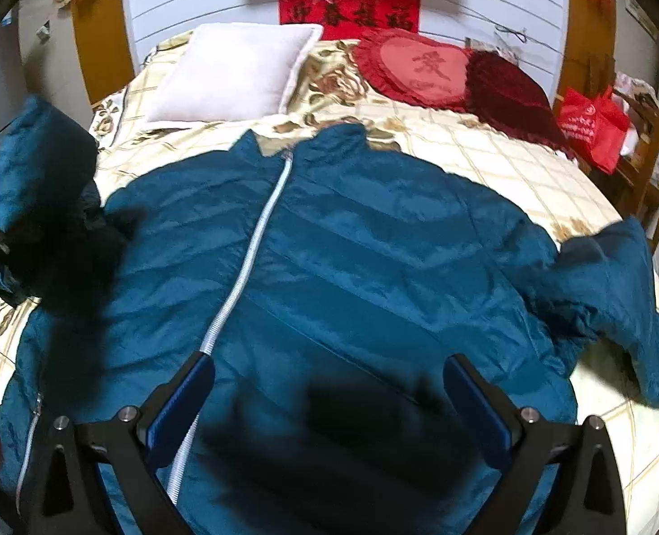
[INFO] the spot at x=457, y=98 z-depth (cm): 69.3
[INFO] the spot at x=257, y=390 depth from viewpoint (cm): 15.1
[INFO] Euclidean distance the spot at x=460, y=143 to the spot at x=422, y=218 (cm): 31.9
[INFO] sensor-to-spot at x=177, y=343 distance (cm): 17.1
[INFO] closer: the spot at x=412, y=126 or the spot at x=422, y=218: spot at x=422, y=218
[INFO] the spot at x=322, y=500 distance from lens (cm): 10.7
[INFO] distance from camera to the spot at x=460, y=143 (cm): 45.2
